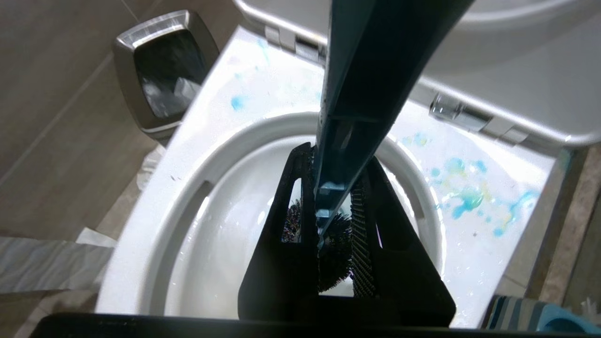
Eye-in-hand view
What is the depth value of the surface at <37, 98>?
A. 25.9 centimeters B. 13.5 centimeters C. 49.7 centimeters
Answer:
C
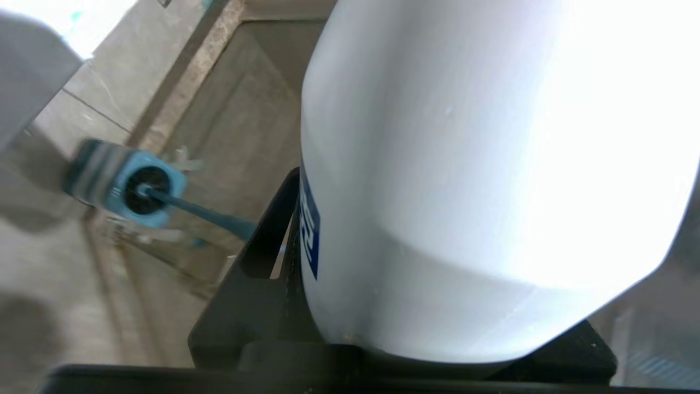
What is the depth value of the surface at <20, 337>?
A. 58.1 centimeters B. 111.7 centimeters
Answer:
A
